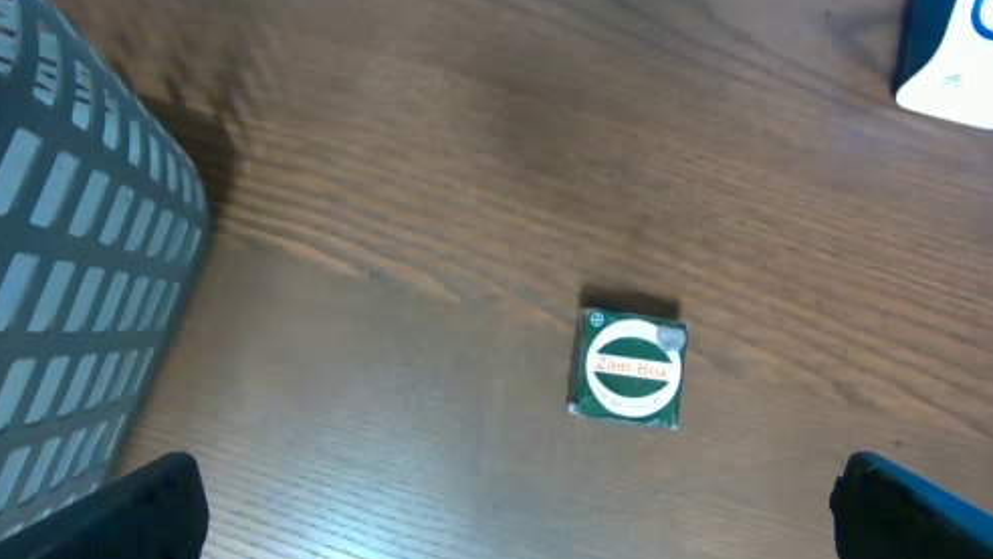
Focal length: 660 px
Operator: Could you work out how far sideways the hand must move to line up with the grey basket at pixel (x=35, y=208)?
Robot: Approximately 5.9 inches left.
Operator: After going 2 inches forward, am I still short of the grey basket?
Robot: yes
